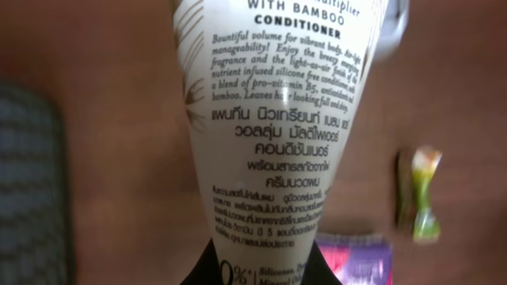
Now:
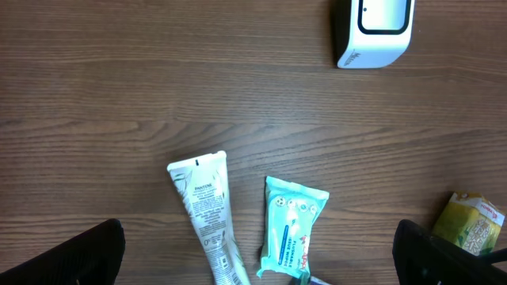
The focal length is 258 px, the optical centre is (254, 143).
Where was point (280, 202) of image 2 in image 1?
hidden
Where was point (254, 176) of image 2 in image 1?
hidden
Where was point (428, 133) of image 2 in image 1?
[430, 98]
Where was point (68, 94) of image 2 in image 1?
[111, 92]
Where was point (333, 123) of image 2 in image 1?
hidden
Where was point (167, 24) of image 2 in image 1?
hidden
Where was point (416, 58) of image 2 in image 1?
[418, 28]
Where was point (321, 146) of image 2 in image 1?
hidden
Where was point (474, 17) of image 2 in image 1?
out of view
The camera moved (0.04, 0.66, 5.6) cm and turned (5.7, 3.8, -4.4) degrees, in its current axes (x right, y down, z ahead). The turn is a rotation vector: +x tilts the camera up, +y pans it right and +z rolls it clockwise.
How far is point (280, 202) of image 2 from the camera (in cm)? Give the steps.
Match in image 1: hidden, so can't triangulate
Depth ≈ 31.0 cm
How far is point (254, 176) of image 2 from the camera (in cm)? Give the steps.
Match in image 1: hidden, so can't triangulate
Depth ≈ 36.2 cm
